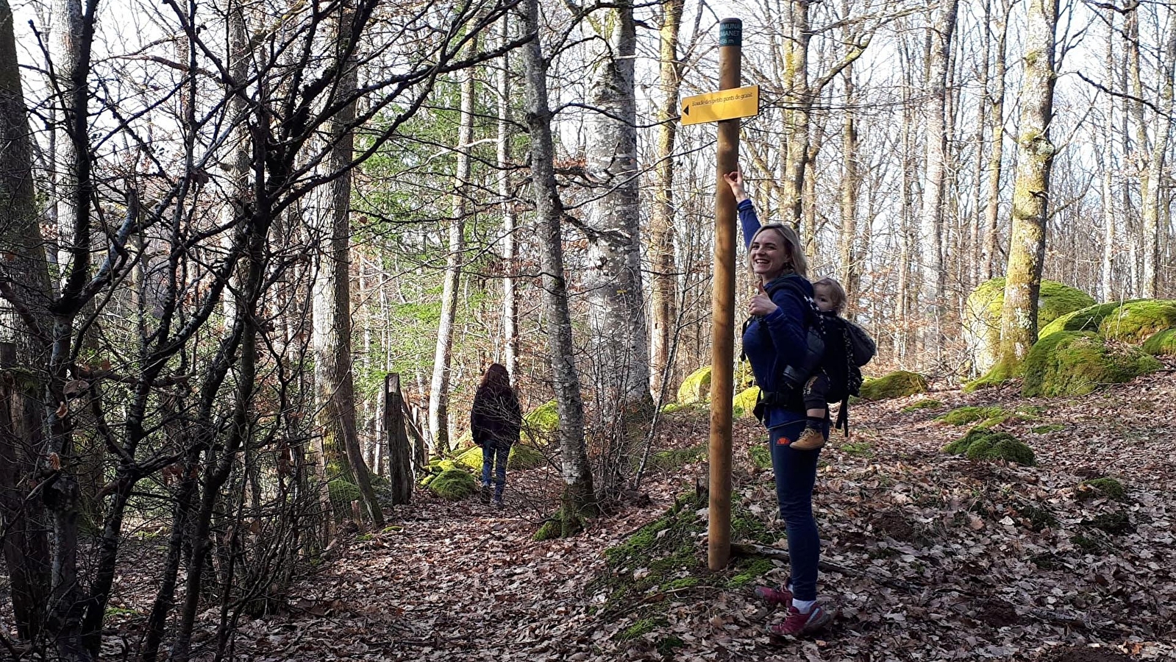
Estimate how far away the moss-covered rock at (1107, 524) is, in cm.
560.2
